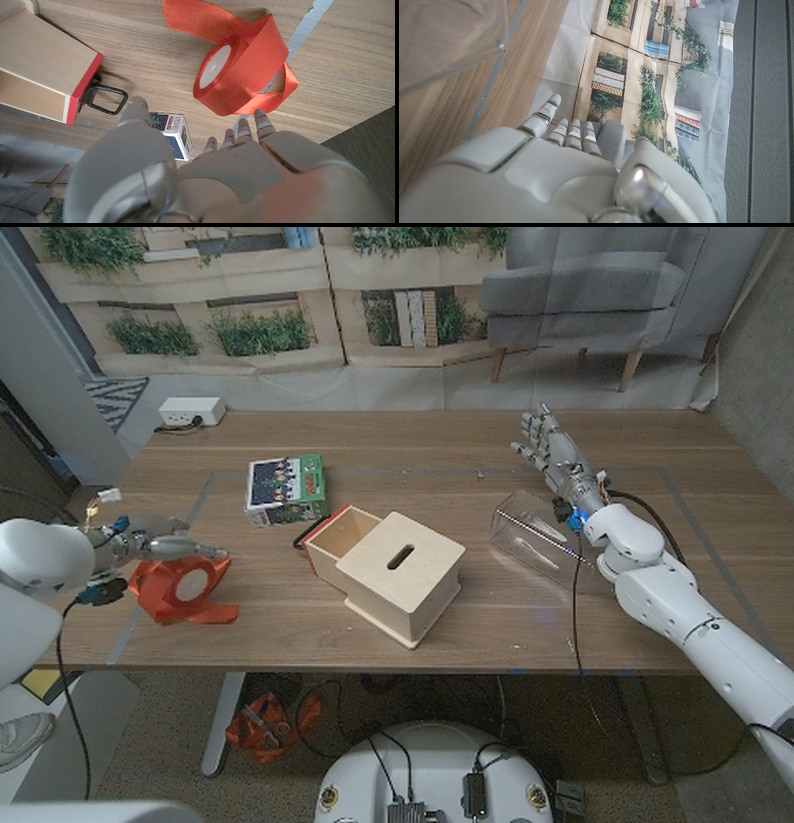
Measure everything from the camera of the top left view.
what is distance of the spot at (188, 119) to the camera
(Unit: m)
0.358m

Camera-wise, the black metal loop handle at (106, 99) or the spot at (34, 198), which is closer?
the black metal loop handle at (106, 99)

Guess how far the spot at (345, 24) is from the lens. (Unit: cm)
16.1cm

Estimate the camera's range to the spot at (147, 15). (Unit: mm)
182mm

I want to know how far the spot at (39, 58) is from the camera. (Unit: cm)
18.4cm

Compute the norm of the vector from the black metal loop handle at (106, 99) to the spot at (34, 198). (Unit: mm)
601mm

